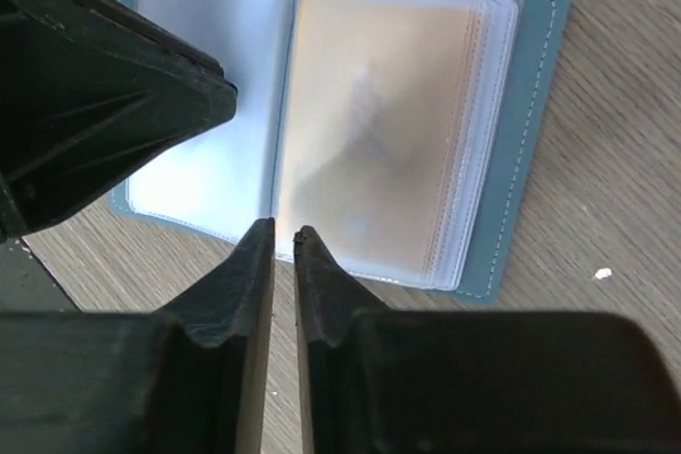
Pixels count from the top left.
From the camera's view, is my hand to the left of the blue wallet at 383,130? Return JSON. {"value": true}
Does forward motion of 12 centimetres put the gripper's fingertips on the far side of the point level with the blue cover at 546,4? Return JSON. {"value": true}
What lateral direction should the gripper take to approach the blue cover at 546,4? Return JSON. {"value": "right"}
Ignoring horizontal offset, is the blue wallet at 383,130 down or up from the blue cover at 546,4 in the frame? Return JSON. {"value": "down"}
